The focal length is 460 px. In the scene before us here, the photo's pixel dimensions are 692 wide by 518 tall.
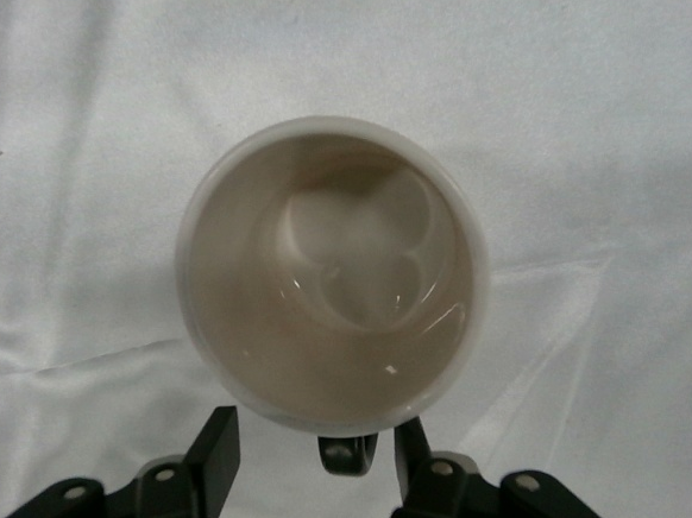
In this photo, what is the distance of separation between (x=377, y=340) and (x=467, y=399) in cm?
5.6

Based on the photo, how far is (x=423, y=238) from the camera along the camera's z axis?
0.652ft

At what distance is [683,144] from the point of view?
0.18m

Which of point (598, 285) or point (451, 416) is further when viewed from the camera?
point (451, 416)

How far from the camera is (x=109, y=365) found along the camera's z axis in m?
0.25

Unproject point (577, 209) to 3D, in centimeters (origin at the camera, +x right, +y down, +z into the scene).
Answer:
(9.9, -2.1, 19.6)

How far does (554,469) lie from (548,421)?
0.03 metres

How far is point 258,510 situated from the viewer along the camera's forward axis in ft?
0.81

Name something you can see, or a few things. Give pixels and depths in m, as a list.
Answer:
- black handle (346,452): 0.151 m
- mug (333,273): 0.207 m

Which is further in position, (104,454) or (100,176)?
(104,454)

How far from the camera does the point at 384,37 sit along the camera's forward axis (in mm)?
199

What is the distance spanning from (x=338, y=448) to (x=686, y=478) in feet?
0.56

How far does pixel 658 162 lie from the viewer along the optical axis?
18.8 cm

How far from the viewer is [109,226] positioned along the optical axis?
0.777 ft

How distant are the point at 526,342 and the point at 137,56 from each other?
8.99 inches

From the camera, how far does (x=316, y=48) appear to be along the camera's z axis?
205 millimetres

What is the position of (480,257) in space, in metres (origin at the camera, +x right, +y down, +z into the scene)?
(0.060, -0.001, 0.204)
